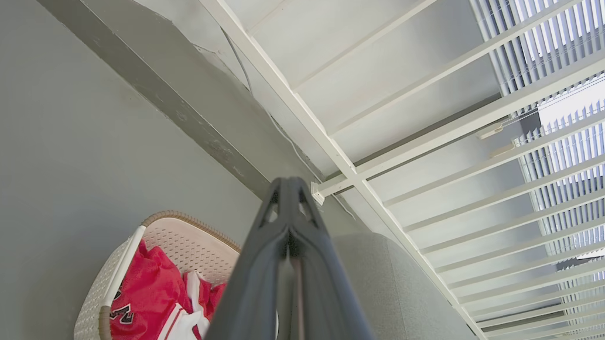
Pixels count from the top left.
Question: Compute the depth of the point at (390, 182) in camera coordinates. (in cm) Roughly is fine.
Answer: 127 cm

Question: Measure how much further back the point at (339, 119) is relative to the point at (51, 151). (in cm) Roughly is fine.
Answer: 71 cm

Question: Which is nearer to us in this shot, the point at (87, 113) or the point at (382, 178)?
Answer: the point at (87, 113)

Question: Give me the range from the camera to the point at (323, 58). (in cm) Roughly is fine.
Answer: 101 cm

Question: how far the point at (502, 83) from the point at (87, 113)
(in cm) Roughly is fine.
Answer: 110 cm

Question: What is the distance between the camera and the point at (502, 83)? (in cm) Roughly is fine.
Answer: 90 cm

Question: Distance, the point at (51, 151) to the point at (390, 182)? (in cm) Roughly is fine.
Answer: 116 cm

